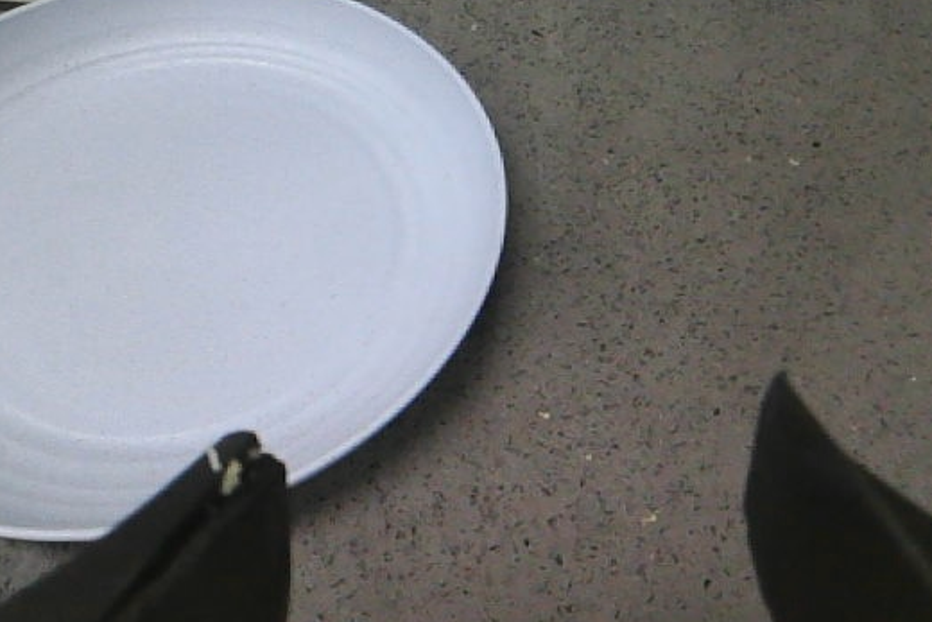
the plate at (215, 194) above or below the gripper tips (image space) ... Above.
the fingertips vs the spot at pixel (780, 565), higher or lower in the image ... Higher.
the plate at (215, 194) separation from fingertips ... 23.4 cm.
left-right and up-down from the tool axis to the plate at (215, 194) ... Left: 10.5 cm, down: 2.4 cm.
